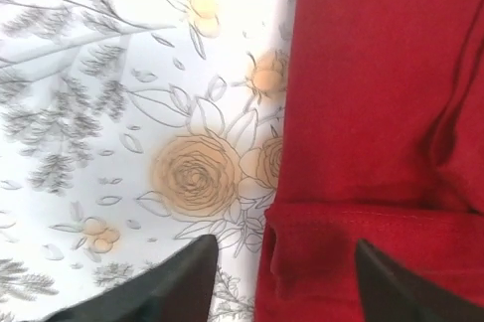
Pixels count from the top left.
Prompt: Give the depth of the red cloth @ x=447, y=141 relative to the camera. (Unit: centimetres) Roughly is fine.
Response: 17 centimetres

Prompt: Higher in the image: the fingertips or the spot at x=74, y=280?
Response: The fingertips

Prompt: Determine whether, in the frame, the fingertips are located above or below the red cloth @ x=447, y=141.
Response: Below

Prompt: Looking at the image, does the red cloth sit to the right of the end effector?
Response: Yes

